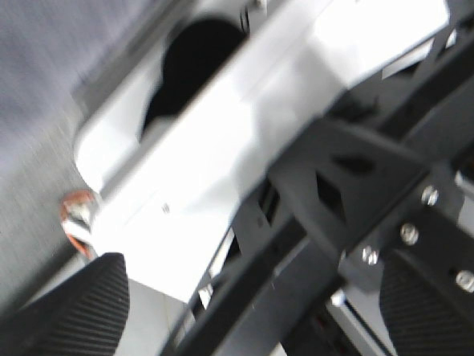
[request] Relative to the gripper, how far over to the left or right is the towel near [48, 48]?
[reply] 8.1 centimeters left
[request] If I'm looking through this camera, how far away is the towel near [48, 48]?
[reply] approx. 15.8 centimeters
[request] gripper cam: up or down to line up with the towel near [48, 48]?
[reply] up
